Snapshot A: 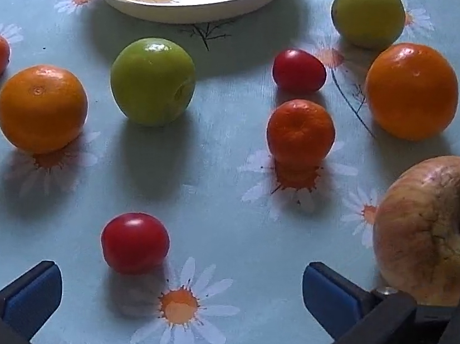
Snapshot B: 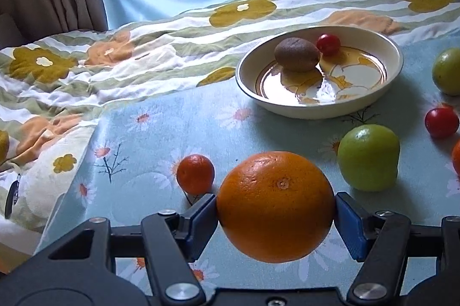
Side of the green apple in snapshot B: right.
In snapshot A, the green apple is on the left.
